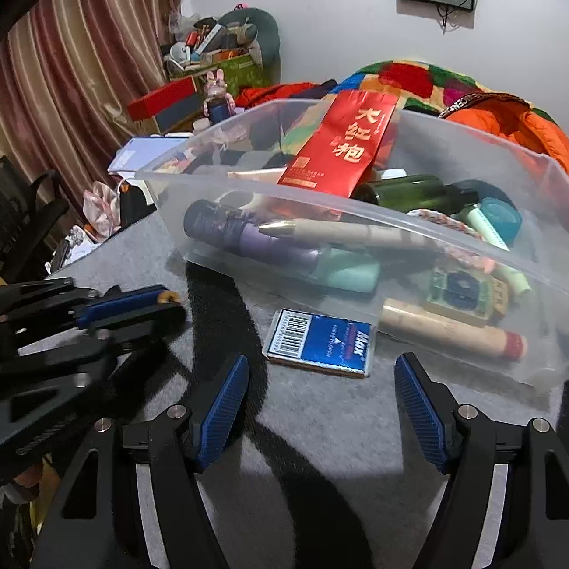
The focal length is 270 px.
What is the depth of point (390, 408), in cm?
11.2
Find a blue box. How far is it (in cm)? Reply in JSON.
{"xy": [320, 342], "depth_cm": 12.6}
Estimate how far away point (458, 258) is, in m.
0.079
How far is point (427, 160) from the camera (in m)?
0.193
